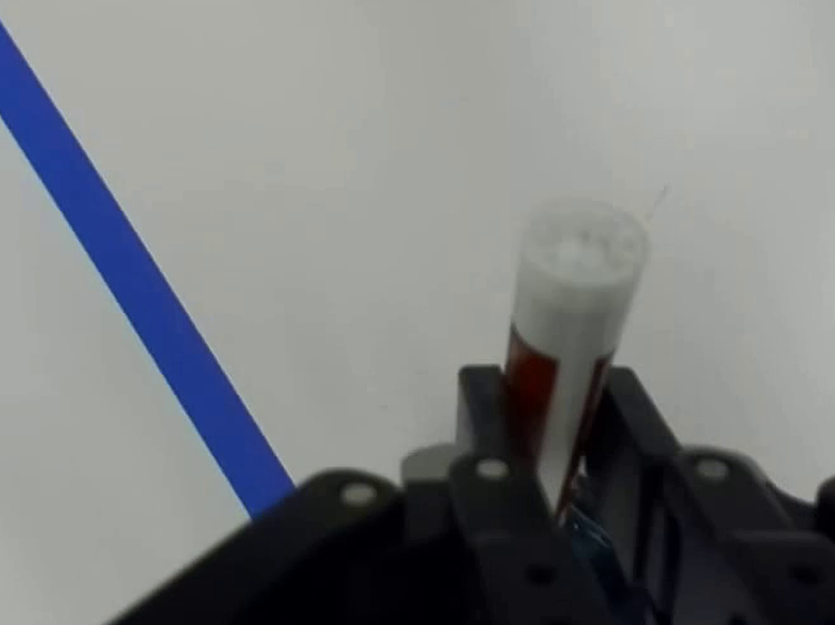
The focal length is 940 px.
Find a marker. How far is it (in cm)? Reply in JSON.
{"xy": [582, 285], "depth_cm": 12.9}
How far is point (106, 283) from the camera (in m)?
0.401
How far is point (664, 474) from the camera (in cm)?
12.8
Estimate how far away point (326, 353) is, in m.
0.382
